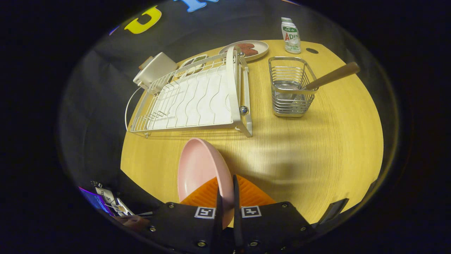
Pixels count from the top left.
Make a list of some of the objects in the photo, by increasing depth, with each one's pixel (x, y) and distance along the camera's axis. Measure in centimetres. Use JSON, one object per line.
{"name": "white dish rack", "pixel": [212, 92], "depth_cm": 29.6}
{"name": "white utensil holder", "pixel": [161, 65], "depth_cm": 37.4}

